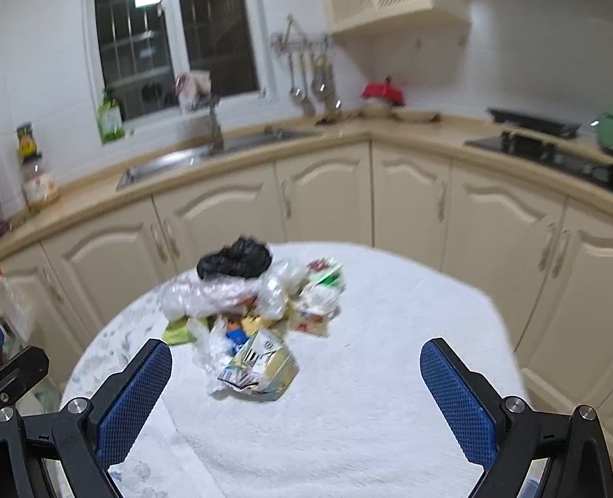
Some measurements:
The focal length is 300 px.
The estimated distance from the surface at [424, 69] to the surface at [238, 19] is 103.4 cm.
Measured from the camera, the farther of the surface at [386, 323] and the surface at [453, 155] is the surface at [453, 155].
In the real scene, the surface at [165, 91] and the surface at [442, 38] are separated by 143.1 cm, point to point.
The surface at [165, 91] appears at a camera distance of 125.3 cm.
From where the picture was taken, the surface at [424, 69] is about 132.1 cm away.
